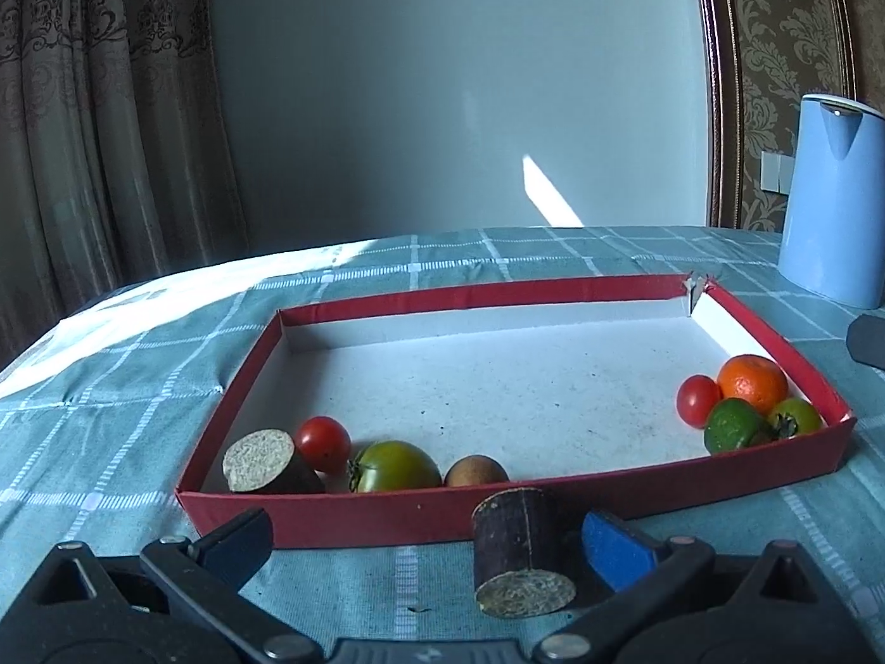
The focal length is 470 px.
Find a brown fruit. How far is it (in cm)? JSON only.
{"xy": [471, 469], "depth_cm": 17.6}
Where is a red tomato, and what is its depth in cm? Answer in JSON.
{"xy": [700, 394], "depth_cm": 21.0}
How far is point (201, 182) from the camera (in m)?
1.062
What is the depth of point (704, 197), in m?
0.866
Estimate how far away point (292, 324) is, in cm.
31.8
